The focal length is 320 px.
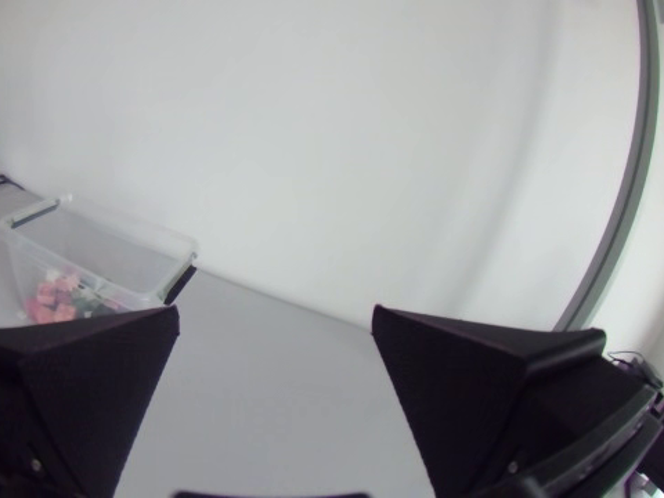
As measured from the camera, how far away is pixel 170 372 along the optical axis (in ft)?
1.340

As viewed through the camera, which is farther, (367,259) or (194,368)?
(367,259)

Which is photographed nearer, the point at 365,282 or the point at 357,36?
the point at 357,36

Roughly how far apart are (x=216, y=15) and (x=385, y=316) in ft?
2.295

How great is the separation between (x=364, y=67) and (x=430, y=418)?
0.634m

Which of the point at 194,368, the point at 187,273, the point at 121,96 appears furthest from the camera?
the point at 121,96

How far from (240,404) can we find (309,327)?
278mm

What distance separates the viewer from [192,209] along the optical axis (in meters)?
0.662

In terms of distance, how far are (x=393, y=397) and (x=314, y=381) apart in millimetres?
166

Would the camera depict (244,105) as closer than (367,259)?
Yes

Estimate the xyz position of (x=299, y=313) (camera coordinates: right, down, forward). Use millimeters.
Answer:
(-72, 148, 709)

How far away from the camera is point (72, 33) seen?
0.467 meters

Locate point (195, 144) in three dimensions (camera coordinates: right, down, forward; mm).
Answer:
(-290, -227, 607)

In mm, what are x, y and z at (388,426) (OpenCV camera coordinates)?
(109, 310, 486)

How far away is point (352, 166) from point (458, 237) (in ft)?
0.971

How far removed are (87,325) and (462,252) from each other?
2.452 feet

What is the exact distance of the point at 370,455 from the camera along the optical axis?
1.362 feet

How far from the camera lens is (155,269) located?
0.452 meters

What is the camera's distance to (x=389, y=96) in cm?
57.9

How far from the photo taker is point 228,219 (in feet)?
2.200

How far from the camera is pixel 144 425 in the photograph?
308 millimetres

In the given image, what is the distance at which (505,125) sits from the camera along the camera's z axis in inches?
23.48

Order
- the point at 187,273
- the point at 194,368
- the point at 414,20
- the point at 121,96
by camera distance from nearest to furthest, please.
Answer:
the point at 187,273, the point at 194,368, the point at 414,20, the point at 121,96
